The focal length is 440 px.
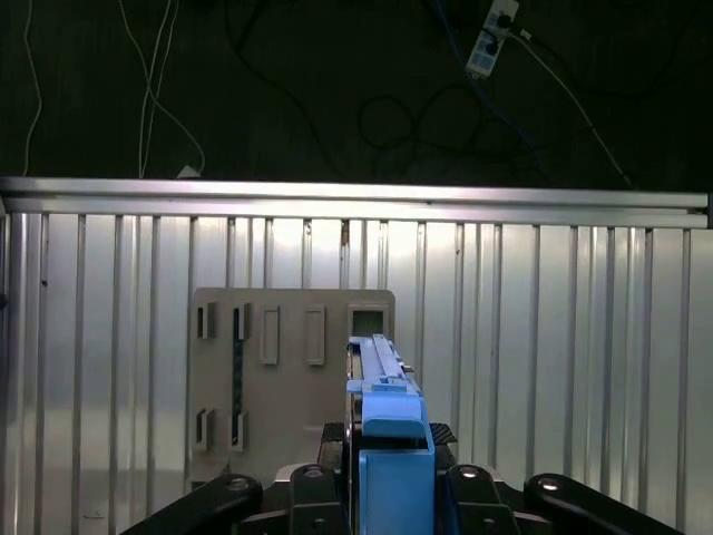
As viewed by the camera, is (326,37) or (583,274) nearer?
(583,274)

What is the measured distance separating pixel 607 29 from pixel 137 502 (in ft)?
5.282

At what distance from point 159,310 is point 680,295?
0.548 metres

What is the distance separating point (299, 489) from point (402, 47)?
1394 mm

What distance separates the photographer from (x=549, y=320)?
462mm

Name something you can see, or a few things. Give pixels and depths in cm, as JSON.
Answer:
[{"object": "table", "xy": [535, 334], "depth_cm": 46.2}, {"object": "disk", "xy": [390, 446], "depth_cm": 12.6}, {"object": "grey holder", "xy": [284, 379], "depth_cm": 45.3}, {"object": "power strip", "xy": [490, 39], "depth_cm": 128.6}, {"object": "dark floor", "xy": [279, 89], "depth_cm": 130.5}]

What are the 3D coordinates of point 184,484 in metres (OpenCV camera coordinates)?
(-0.179, 0.223, 0.463)

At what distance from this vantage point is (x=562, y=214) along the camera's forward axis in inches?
18.11

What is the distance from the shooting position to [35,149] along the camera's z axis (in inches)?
51.88

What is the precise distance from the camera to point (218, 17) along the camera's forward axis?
1.304 m

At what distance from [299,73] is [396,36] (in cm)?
30.4

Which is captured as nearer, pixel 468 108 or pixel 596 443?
pixel 596 443

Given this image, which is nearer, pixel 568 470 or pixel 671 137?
pixel 568 470

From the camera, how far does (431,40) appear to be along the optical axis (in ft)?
4.226

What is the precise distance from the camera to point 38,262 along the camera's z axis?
1.523 feet

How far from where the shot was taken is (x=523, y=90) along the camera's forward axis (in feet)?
4.245

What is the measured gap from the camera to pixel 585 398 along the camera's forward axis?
0.461 m

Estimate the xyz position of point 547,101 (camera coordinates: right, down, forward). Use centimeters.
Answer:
(57.2, -50.3, 129.5)
